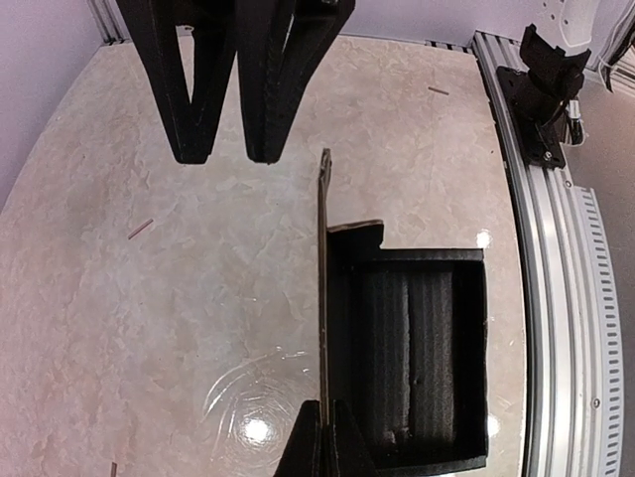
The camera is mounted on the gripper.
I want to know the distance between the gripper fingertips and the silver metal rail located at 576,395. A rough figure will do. 35 centimeters
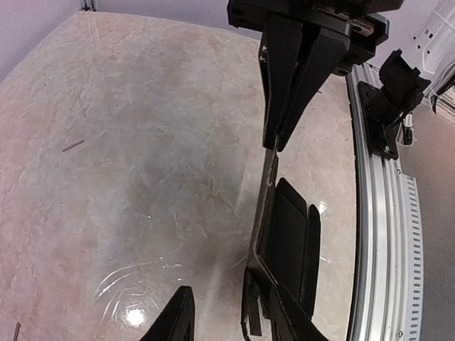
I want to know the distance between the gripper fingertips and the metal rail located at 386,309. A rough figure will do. 32 centimeters
